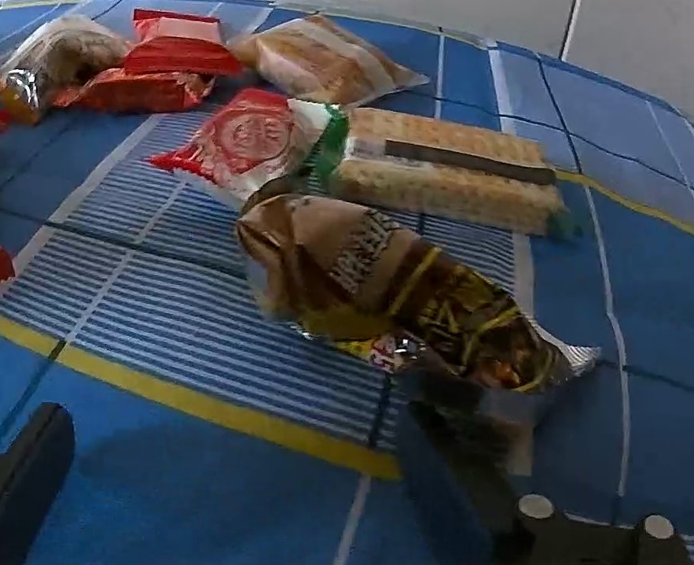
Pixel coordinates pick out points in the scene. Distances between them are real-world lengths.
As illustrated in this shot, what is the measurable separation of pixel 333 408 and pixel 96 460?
0.063 m

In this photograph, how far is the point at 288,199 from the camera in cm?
12.5

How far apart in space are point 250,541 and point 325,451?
0.030 meters

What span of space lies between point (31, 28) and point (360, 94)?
0.964 ft

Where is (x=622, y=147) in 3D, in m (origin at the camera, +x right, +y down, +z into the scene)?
(0.171, -0.077, 0.250)

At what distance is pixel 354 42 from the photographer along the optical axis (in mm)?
245

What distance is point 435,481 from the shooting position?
0.088 metres

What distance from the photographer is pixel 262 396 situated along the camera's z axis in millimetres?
124

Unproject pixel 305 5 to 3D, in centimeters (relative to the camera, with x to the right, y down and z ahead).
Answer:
(-2.3, -22.0, 34.2)

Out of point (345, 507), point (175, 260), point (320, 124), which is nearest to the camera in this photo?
point (345, 507)

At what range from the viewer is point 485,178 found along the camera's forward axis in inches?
7.01

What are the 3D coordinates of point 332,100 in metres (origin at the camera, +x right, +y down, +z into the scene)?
(-0.004, -0.086, 0.219)

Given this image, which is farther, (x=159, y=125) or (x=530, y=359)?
(x=159, y=125)

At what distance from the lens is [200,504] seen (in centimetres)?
10.2

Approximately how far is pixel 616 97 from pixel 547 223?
0.204 metres

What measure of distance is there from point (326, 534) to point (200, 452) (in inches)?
1.48

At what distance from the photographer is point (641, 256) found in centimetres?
18.6

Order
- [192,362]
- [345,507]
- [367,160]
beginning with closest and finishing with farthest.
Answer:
[345,507]
[192,362]
[367,160]

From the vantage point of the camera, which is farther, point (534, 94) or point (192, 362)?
point (534, 94)

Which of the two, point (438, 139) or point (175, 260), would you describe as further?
point (438, 139)

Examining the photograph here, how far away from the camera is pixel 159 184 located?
0.176 metres

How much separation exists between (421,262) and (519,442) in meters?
0.057

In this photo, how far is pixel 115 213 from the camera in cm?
16.2
